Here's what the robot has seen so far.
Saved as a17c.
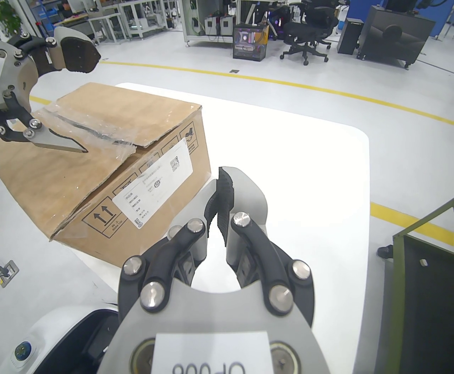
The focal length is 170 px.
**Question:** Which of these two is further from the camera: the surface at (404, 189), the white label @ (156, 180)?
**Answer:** surface at (404, 189)

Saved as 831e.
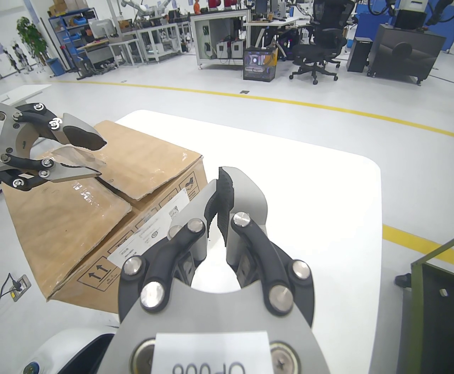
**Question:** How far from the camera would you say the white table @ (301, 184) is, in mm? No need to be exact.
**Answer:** 412

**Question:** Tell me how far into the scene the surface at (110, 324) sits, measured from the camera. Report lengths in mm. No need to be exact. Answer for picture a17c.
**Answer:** 516

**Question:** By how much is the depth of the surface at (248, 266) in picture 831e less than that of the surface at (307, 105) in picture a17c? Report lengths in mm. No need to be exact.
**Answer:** 1604

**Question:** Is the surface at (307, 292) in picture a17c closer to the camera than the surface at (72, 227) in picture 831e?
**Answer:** Yep

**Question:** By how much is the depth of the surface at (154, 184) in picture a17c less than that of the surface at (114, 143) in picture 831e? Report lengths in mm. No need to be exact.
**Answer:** 75

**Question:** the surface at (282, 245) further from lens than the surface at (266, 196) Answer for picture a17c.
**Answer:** Nope

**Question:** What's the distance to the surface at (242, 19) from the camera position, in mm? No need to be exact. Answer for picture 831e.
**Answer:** 3057

